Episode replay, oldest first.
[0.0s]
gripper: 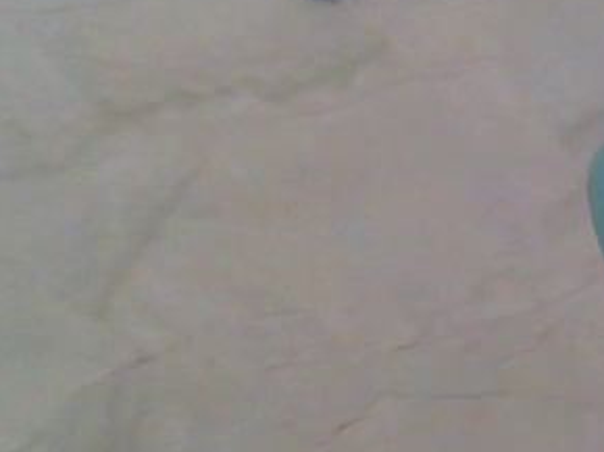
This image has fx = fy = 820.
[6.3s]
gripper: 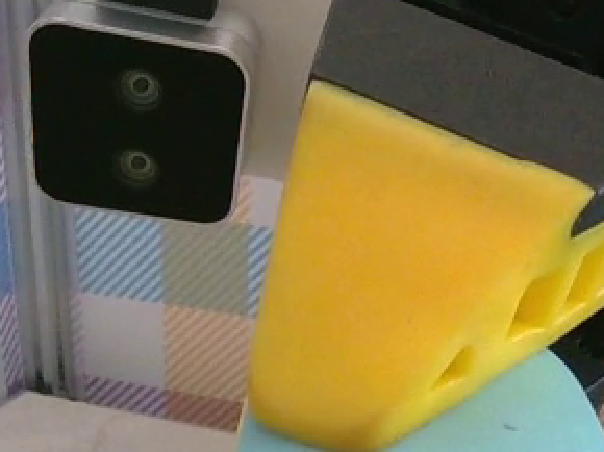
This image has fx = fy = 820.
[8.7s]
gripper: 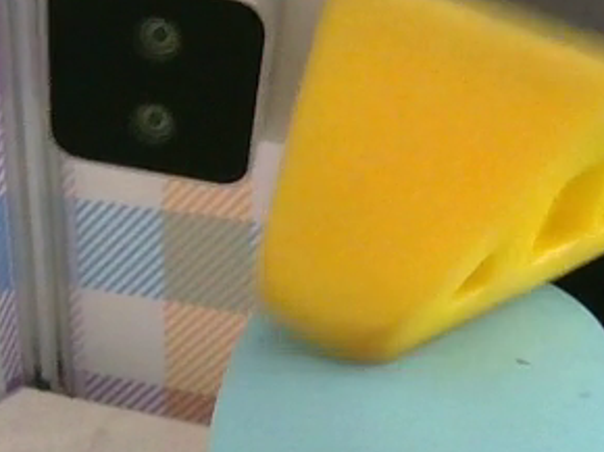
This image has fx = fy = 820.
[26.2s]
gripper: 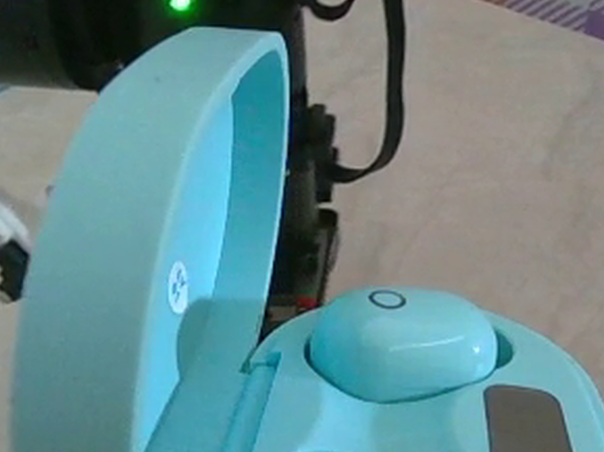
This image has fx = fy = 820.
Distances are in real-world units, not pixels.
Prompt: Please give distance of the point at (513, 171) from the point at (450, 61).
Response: Looks like 0.151 metres.

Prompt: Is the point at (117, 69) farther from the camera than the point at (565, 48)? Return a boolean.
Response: false

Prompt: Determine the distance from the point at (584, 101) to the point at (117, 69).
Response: That's roughly 0.423 metres.

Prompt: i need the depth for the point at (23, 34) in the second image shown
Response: I'd estimate 0.736 metres.

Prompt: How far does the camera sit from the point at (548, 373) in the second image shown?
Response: 0.094 metres, roughly.

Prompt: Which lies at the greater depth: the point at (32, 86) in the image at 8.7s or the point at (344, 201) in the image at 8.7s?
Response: The point at (32, 86) in the image at 8.7s is the farther one.

